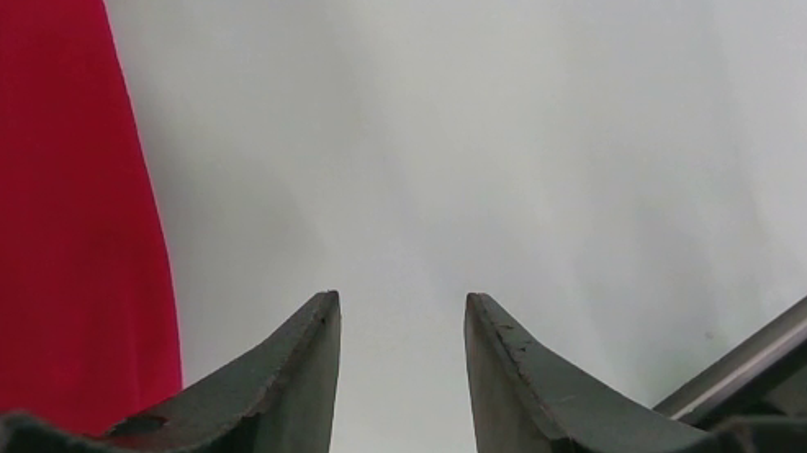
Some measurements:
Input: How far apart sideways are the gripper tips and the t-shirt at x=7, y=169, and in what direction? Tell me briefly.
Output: 10.7 cm left, roughly.
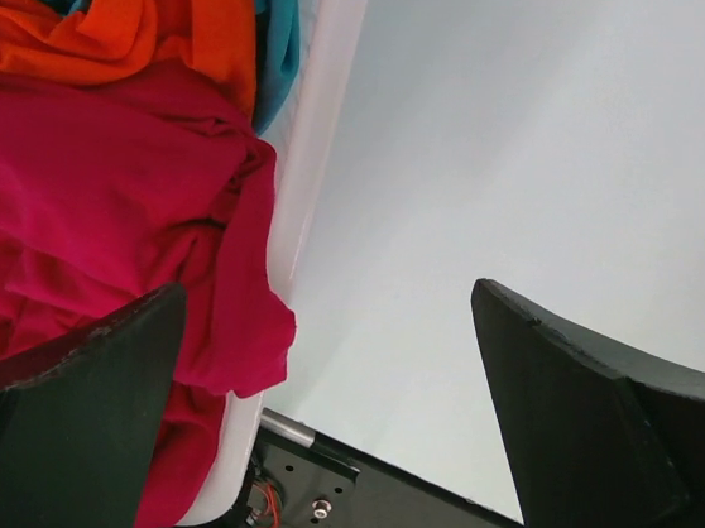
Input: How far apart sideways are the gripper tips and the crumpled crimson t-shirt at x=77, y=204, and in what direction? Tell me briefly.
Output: 8.4 cm left, roughly.
